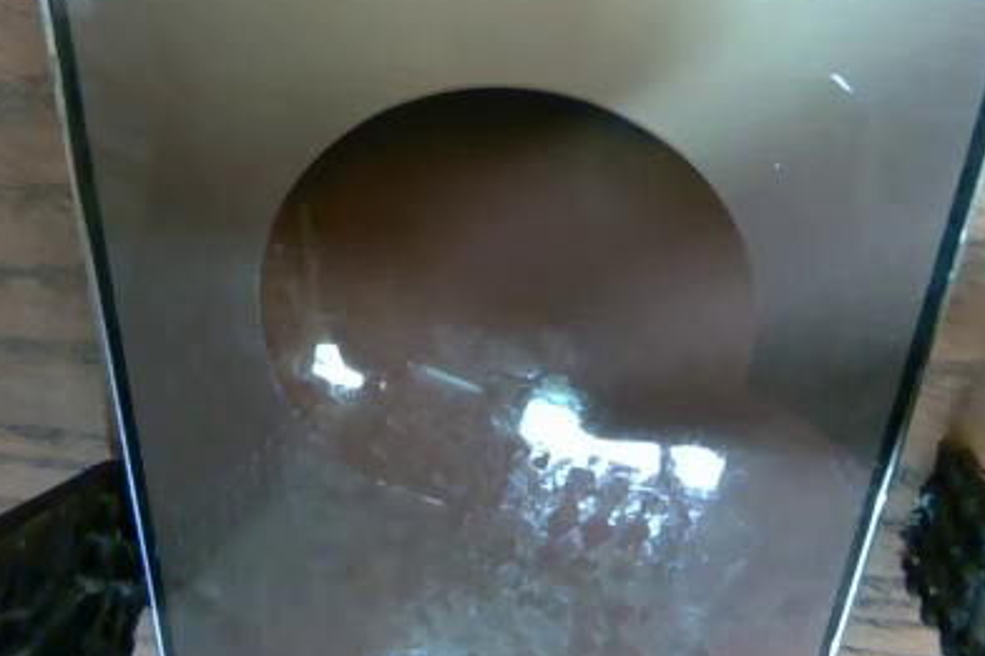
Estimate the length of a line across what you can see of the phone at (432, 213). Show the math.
Real span ≈ 8.5 cm
Opposite edges: (81, 213), (966, 213)
Span in the image = 966 - 81 = 885 px
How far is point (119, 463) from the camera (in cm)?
9.1
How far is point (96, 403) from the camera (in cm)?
9.1
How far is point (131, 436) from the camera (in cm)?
8.9
